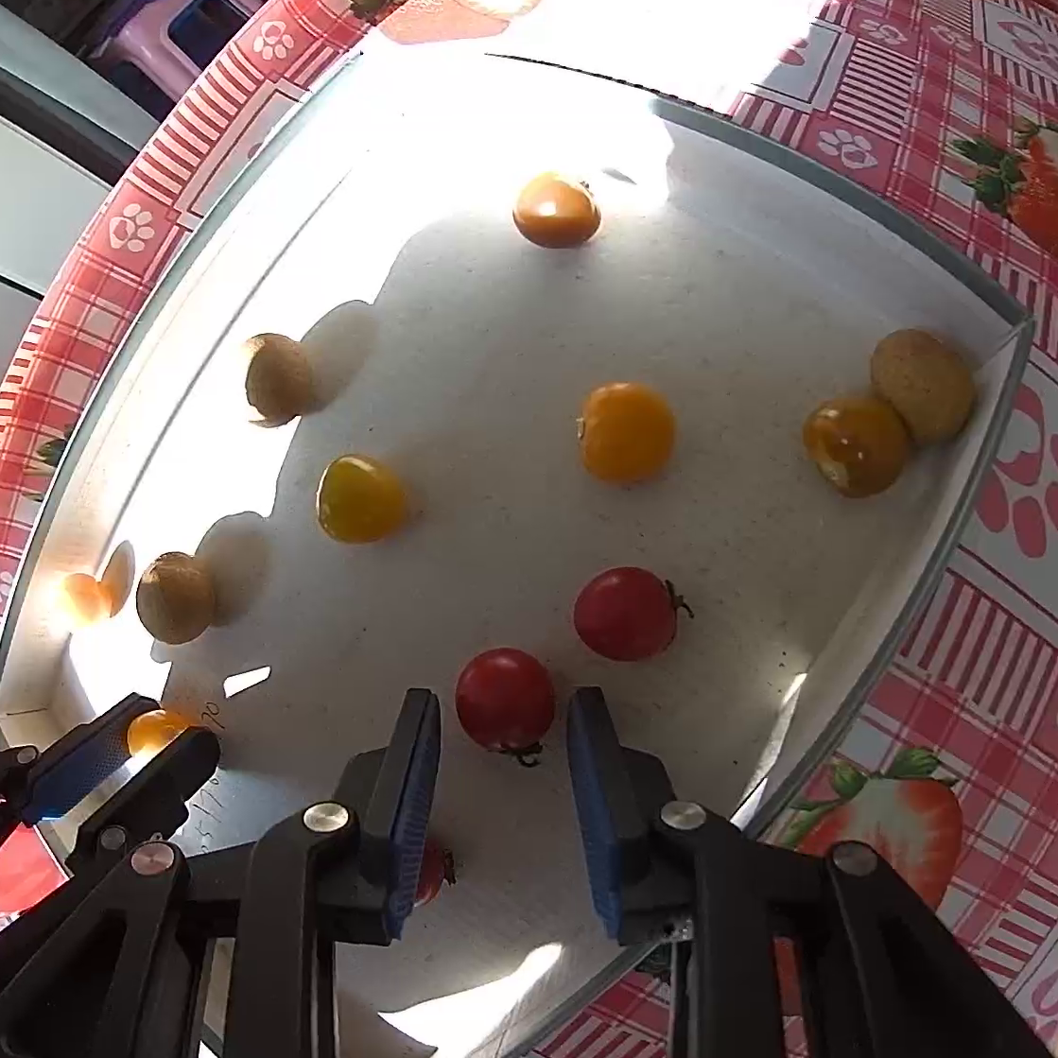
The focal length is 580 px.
<question>Checking: how far is the red tomato from my camera right now? Give it in millimetres.</question>
<answer>Approximately 119 millimeters.</answer>
<question>Judging by the image, how wide do you think the red tomato is? Give it in millimetres.</question>
<answer>Approximately 22 millimeters.</answer>
